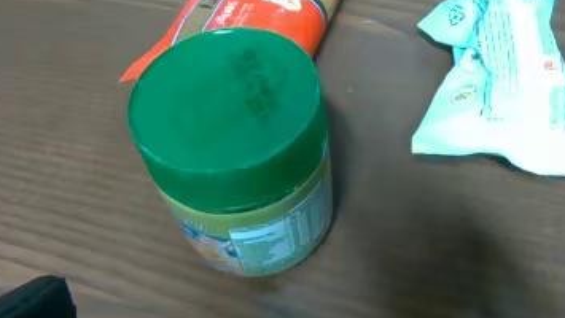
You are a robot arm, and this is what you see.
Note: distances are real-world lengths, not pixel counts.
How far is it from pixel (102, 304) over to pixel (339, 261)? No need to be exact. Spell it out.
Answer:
Ten centimetres
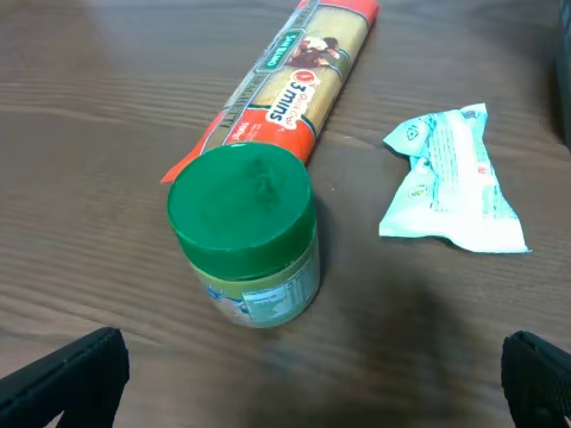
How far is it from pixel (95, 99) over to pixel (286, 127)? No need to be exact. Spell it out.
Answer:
Twenty-two centimetres
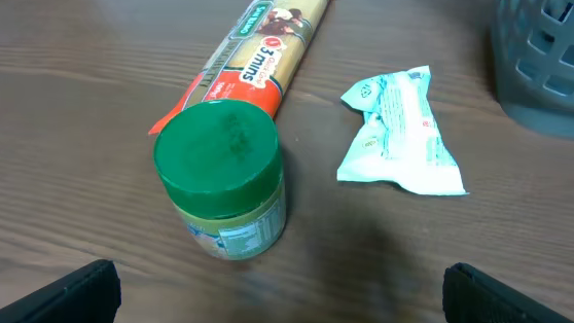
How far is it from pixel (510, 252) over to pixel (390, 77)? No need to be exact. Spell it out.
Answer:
Fourteen centimetres
